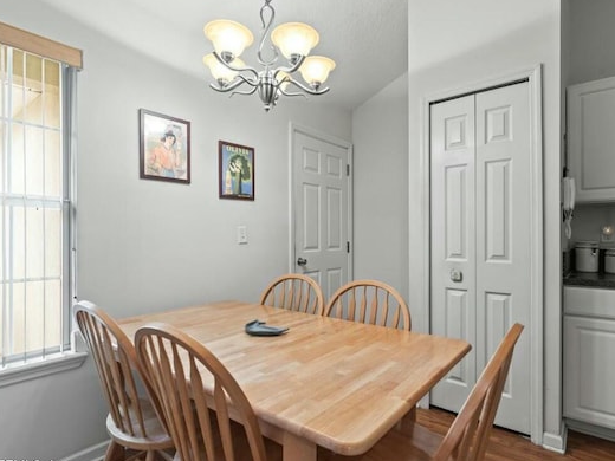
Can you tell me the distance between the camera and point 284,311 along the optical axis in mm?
2093

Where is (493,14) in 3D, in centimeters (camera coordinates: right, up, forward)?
(109, 126, 217)

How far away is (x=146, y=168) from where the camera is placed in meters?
2.19

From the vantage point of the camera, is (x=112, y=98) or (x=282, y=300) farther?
(x=282, y=300)

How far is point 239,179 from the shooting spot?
2.73 m

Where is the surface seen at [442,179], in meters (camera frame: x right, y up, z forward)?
(0.87, 0.33, 2.37)

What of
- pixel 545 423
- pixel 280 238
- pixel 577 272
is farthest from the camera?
pixel 280 238

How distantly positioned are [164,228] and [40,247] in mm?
627

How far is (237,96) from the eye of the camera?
2728 millimetres

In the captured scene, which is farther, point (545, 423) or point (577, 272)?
point (577, 272)

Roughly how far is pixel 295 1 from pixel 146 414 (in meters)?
2.41

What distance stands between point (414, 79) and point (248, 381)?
85.8 inches

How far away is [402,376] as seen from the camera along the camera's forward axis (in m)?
1.14

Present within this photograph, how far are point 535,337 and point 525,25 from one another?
5.64 ft

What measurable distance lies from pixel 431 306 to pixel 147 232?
1.82 m

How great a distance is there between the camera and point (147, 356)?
1091 millimetres

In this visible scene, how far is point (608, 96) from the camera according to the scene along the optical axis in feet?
7.06

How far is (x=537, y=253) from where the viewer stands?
1994mm

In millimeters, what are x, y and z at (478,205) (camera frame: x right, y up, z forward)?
(1029, 152, 2226)

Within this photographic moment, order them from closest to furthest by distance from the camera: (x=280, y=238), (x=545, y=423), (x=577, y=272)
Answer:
(x=545, y=423) → (x=577, y=272) → (x=280, y=238)

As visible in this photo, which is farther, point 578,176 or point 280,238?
point 280,238

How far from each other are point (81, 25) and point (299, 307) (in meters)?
1.95

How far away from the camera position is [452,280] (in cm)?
233
